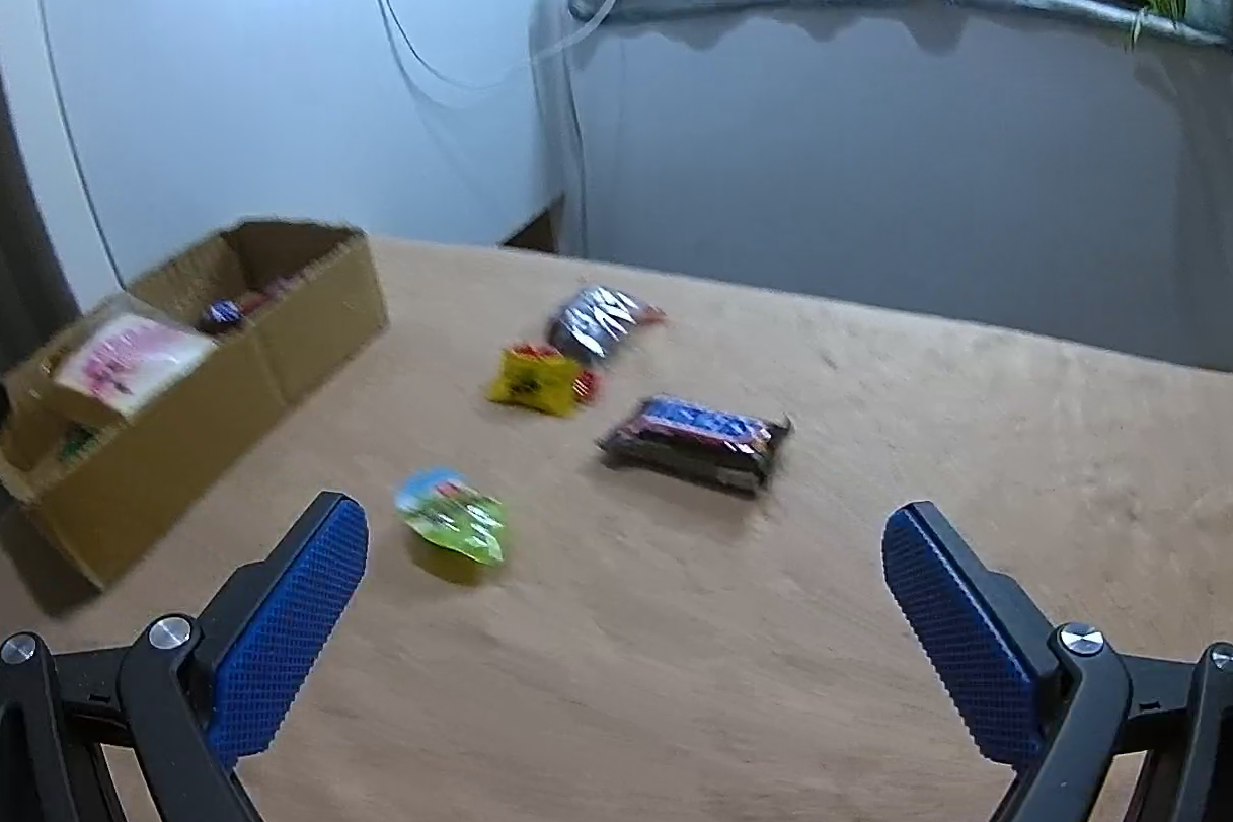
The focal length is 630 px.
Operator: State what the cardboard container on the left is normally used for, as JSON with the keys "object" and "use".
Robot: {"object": "cardboard box", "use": "holding and storing items"}
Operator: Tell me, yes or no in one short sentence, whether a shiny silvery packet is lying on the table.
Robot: Yes, a shiny silvery packet is lying on the table.
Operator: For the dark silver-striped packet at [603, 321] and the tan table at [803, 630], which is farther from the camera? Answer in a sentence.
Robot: As for the dark silver-striped packet at [603, 321] and the tan table at [803, 630], the farther away is the dark silver-striped packet.
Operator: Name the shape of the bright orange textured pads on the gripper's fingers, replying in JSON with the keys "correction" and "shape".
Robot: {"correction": "The textured pads on the gripper's fingers are blue, not orange.", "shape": "long and flat with a rounded tip"}
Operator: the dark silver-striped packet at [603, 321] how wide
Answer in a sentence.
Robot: In reality, the dark silver-striped packet at [603, 321] is 38 millimeters wide.
